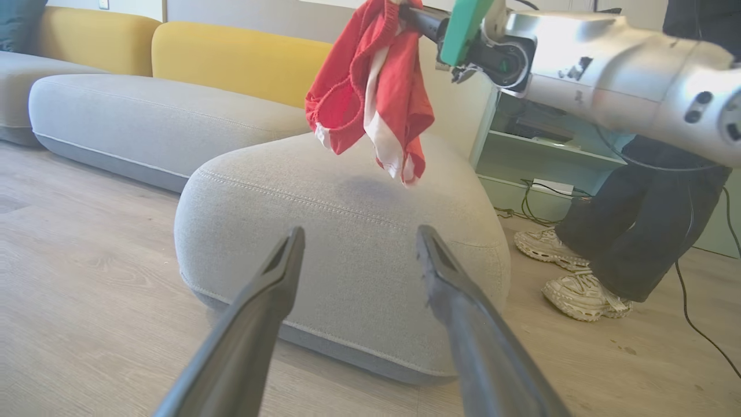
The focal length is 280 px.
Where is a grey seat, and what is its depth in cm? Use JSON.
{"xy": [276, 186], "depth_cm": 44.4}
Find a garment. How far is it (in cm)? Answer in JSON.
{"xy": [646, 198], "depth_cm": 74.3}
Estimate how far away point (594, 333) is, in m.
0.79
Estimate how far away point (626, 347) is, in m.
0.76
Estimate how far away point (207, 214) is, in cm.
45.4
